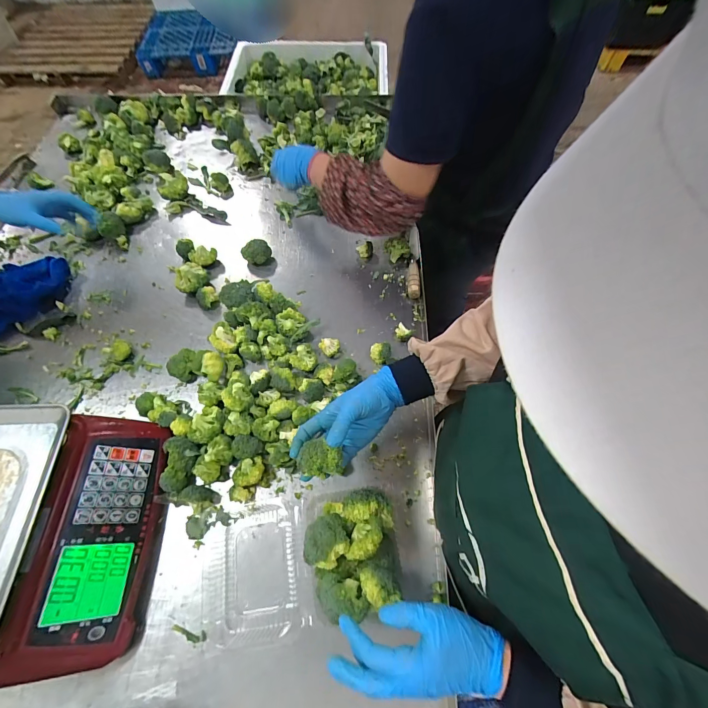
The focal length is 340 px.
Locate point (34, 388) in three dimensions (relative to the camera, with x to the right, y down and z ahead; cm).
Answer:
(-60.5, 6.6, 63.9)

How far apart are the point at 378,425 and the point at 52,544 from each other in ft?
1.534

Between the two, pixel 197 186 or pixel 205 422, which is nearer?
pixel 205 422

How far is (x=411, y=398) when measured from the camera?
484 mm

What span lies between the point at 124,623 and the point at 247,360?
418mm

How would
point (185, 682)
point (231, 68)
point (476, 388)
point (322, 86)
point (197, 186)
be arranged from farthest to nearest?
point (231, 68) > point (322, 86) > point (197, 186) > point (185, 682) > point (476, 388)

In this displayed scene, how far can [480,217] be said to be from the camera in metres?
0.672

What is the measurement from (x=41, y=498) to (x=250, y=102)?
42.39 inches

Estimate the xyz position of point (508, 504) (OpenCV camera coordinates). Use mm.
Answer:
(130, 126, 282)

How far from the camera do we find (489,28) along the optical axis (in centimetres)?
36.9

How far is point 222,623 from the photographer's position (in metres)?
0.472

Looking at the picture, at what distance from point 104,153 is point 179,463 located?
816mm

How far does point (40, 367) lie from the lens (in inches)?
25.79

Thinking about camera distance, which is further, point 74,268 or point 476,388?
point 74,268

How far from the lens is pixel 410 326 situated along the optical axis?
2.255 feet

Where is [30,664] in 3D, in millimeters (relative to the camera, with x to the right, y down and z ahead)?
(-388, 373, 404)

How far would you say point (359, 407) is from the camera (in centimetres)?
42.9

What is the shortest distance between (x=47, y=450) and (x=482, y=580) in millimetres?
579

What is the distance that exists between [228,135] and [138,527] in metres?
0.960

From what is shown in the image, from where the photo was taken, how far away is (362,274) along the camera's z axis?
0.744m

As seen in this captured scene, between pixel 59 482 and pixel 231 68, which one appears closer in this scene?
pixel 59 482

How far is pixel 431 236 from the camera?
2.396 feet

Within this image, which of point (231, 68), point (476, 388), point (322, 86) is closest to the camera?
point (476, 388)
